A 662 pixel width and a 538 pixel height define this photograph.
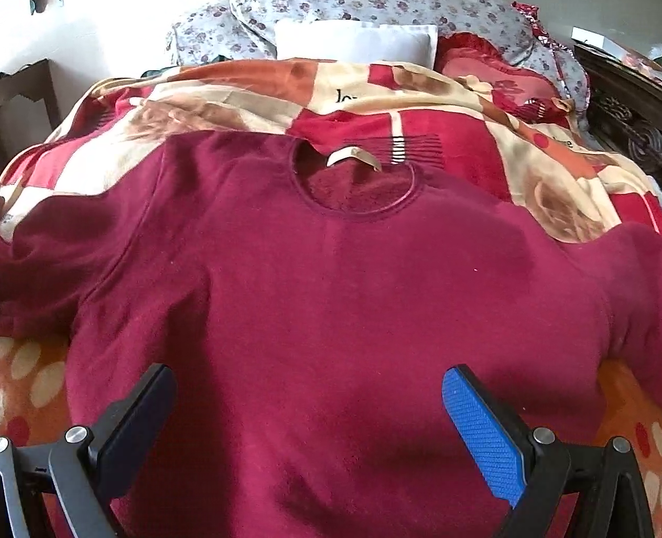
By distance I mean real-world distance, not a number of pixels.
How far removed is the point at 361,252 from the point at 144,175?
18.8cm

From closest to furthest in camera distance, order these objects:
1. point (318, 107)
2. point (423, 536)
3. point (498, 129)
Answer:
point (423, 536) → point (498, 129) → point (318, 107)

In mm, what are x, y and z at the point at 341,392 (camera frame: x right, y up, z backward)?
(6, -59, -146)

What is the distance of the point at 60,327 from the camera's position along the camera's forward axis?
164 millimetres

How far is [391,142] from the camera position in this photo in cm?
33.4

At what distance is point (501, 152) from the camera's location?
0.329 metres

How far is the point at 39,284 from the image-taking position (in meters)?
0.163

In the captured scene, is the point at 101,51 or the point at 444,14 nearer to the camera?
the point at 444,14

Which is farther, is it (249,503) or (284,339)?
(284,339)

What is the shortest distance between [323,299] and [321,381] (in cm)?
4.3

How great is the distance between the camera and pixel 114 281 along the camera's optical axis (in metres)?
0.181

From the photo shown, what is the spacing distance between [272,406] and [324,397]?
2.6 centimetres

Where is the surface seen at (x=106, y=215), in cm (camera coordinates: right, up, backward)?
(-18.9, 4.7, -22.2)

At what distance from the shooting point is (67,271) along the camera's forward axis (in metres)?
0.176

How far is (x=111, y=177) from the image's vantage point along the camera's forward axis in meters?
0.250

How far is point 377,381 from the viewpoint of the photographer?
146mm

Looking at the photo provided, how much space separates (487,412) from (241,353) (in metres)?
0.122

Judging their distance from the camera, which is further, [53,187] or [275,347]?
[53,187]

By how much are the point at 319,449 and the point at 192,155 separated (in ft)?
0.755

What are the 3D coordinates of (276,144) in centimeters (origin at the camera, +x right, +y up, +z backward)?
(-4.5, 10.6, -25.6)

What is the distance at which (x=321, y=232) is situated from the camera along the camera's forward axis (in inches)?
7.82

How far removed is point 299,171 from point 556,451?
23.5 centimetres

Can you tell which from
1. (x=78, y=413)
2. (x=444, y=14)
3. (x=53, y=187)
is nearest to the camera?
(x=78, y=413)
